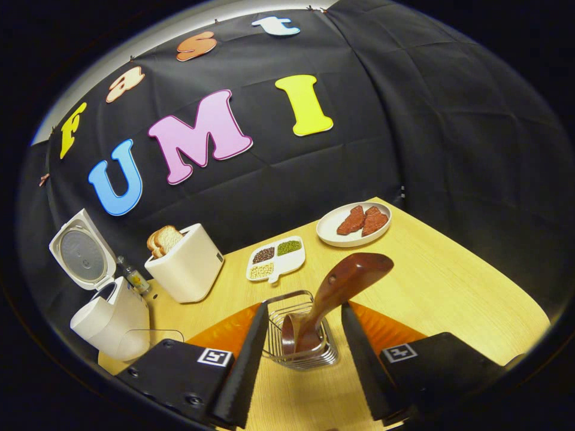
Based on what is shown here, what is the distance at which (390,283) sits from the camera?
278 mm

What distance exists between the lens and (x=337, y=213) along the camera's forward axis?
55.5 centimetres

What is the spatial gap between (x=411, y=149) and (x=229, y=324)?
864 millimetres

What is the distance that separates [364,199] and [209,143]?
667 mm

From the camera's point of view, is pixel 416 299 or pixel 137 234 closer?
pixel 416 299

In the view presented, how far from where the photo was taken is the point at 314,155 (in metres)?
0.674

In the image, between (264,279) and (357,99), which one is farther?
(357,99)

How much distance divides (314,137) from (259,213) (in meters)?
0.381

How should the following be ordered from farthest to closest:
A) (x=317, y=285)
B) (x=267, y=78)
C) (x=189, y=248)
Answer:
(x=267, y=78)
(x=189, y=248)
(x=317, y=285)

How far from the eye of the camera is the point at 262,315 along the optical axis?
124 mm

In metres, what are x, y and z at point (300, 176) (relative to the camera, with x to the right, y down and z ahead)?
(0.046, -0.162, 0.693)

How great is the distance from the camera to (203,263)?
1.556ft

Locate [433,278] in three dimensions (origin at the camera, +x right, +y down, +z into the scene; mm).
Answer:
(245, 120, 237)

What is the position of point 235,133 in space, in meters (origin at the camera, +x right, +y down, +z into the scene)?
(-0.190, -0.331, 0.606)

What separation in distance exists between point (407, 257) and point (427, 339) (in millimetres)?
305

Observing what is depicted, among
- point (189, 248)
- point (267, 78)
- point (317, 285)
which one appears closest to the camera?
point (317, 285)

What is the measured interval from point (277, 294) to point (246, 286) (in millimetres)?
100

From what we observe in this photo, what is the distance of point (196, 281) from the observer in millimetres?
419

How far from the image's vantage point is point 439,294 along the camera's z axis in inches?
7.99

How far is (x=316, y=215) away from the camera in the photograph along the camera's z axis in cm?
75.2

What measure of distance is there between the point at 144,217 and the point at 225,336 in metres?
0.793

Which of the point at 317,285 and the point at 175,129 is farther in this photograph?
the point at 175,129

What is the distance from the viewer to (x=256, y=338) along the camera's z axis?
9.4 cm
